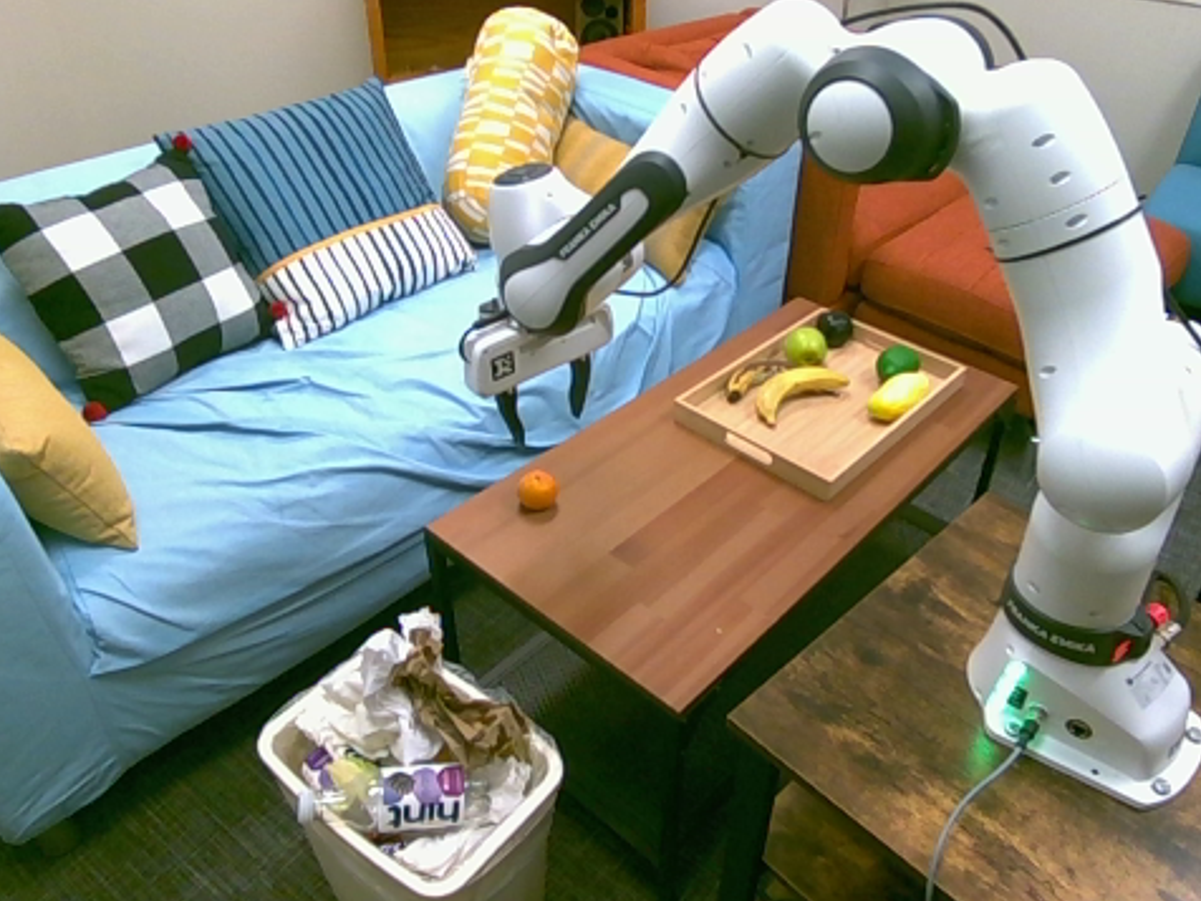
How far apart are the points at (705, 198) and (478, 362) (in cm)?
36.5
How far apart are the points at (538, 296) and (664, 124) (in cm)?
21.2
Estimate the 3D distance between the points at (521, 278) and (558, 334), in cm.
7.1
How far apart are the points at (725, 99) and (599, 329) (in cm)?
44.7
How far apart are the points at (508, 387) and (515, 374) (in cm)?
2.1
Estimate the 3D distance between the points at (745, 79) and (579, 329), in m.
0.462
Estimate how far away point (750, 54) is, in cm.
82.4
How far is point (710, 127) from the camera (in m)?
0.868
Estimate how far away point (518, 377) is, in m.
1.203
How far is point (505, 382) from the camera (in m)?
1.195
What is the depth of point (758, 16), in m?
0.830
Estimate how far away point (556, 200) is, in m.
1.072
